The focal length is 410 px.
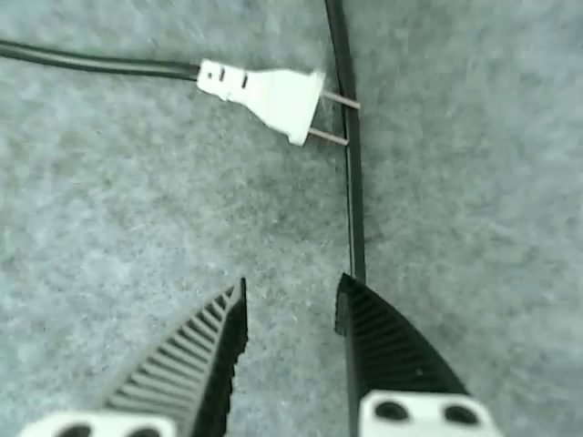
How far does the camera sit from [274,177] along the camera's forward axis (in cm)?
12.6

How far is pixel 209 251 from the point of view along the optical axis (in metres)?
0.134

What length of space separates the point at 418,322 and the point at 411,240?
0.103 feet

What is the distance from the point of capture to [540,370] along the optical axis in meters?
0.151

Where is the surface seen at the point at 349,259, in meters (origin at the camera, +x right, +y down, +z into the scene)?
(0.022, 0.014, 0.135)

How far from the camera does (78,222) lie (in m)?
0.130

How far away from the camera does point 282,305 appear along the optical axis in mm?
140

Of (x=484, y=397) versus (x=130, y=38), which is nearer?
(x=130, y=38)

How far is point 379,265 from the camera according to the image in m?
0.137

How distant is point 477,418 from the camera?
0.226 feet

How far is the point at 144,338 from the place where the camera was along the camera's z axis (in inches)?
5.67

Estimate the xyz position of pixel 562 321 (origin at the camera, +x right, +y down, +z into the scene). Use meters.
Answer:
(0.097, 0.037, 0.143)

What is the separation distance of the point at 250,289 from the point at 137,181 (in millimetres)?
50

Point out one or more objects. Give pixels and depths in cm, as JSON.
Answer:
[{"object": "white two-prong plug", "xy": [265, 91], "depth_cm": 11.1}]

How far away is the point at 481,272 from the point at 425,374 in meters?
0.068

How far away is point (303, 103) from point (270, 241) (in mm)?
45
